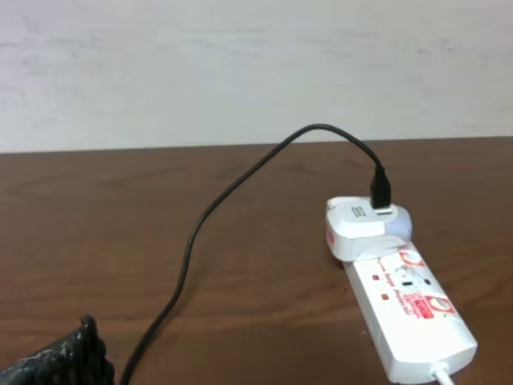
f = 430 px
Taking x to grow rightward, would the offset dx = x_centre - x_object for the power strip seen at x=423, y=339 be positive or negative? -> Negative
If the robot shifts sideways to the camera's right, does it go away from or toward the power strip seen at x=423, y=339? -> Toward
